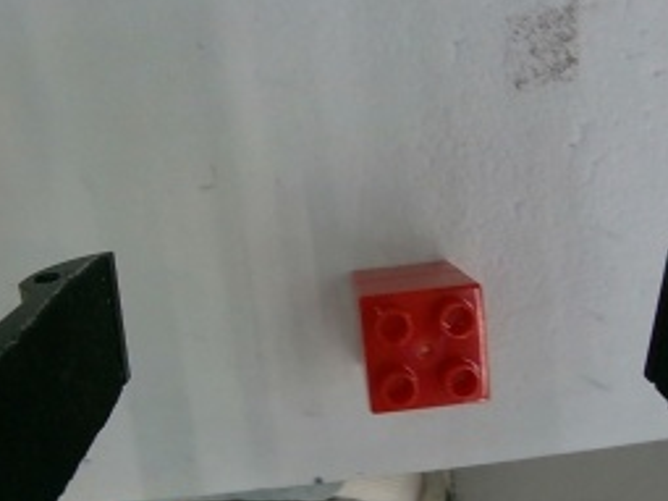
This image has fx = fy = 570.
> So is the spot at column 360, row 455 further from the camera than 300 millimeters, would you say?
No
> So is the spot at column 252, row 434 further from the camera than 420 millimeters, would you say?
No
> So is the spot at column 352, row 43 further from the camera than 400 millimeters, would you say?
No
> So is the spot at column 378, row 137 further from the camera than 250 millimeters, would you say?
No
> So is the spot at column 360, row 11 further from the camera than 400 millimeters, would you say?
No
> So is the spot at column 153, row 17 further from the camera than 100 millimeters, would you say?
Yes
